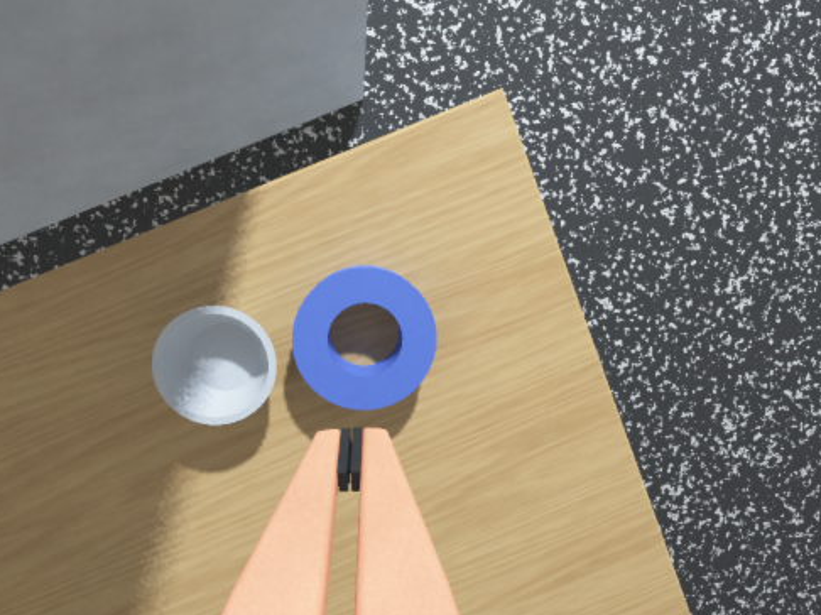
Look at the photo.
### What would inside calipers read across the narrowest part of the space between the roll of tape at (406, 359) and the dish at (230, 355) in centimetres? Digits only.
0.7

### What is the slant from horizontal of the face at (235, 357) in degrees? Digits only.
0

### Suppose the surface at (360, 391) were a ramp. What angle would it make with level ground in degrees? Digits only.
0

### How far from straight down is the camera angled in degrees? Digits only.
10

